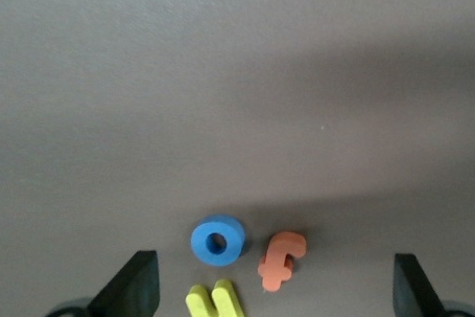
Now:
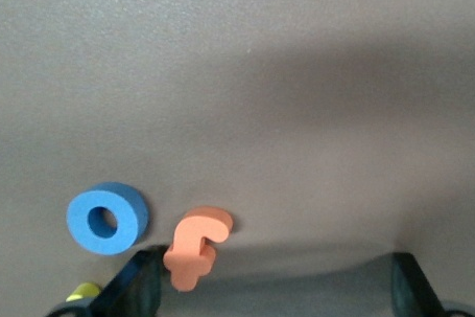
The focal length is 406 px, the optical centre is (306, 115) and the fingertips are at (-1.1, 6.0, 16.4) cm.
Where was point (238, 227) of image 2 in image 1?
[310, 246]
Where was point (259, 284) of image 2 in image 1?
[322, 285]
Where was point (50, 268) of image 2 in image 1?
[170, 273]
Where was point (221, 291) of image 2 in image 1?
[296, 291]
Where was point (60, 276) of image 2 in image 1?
[177, 279]
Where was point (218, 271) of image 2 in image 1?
[296, 277]
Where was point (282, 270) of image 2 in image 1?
[337, 273]
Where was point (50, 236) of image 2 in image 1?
[172, 251]
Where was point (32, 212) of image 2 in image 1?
[161, 235]
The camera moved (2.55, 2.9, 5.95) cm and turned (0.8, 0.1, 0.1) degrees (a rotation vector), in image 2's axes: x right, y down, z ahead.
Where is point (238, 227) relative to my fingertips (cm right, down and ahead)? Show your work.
Match in image 1: (310, 246)
Lens distortion: small
Without the rotation = (310, 246) rotated by (-0.8, -0.1, -0.1) degrees = (310, 252)
Disparity in x = 310 - 238 = 72 px
Pixels from centre = 310 - 306 = 4 px
Depth = (focal length * move right - pixels from centre * move ahead) / disparity = (406 * 2.55 - 4 * 5.95) / 72 = (1035.3 - 23.8) / 72 = 1011.5 / 72 = 14.0 cm
Right of the camera = (x - centre x) * depth / focal length = (238 - 306) * 14.0 / 406 = -2.3 cm
Down from the camera = (y - centre y) * depth / focal length = (227 - 115) * 14.0 / 406 = 3.9 cm
Offset = (right, down, depth) - fingertips = (-2.3, 3.9, 14.0) - (-1.1, 6.0, 16.4) = (-1.2, -2.1, -2.4) cm
Would closing now pinch that exact spot? no
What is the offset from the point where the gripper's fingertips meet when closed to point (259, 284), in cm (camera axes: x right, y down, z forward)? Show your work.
Match in image 1: (322, 285)
Lens distortion: small
Without the rotation = (322, 285) rotated by (-0.8, -0.1, -0.1) degrees = (322, 292)
Disparity in x = 322 - 259 = 63 px
Pixels from centre = 322 - 306 = 16 px
Depth = (focal length * move right - pixels from centre * move ahead) / disparity = (406 * 2.55 - 16 * 5.95) / 63 = (1035.3 - 95.2) / 63 = 940.1 / 63 = 14.9 cm
Right of the camera = (x - centre x) * depth / focal length = (259 - 306) * 14.9 / 406 = -1.7 cm
Down from the camera = (y - centre y) * depth / focal length = (284 - 115) * 14.9 / 406 = 6.2 cm
Offset = (right, down, depth) - fingertips = (-1.7, 6.2, 14.9) - (-1.1, 6.0, 16.4) = (-0.6, 0.2, -1.5) cm
Would closing now pinch that exact spot? yes
